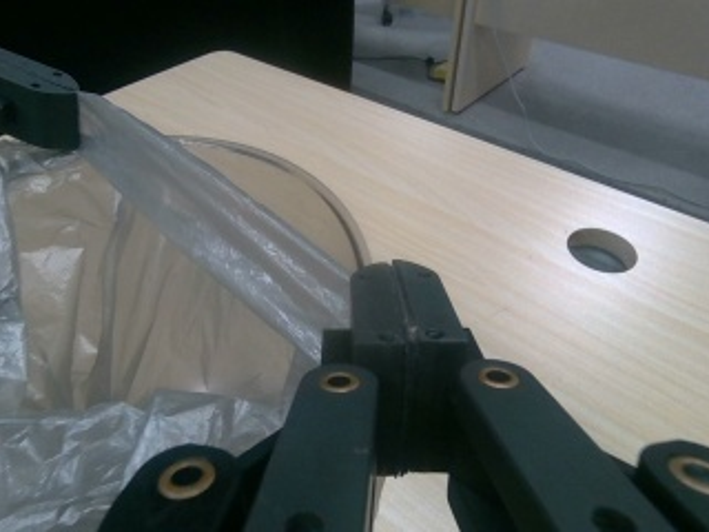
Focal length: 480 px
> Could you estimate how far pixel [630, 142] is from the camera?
168.0 centimetres
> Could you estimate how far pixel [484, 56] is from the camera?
175.8 centimetres
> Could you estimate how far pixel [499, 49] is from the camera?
181.7 centimetres
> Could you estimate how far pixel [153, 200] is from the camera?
16.3 centimetres
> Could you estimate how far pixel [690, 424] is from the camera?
26.6 centimetres
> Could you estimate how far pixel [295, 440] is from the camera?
5.8 centimetres
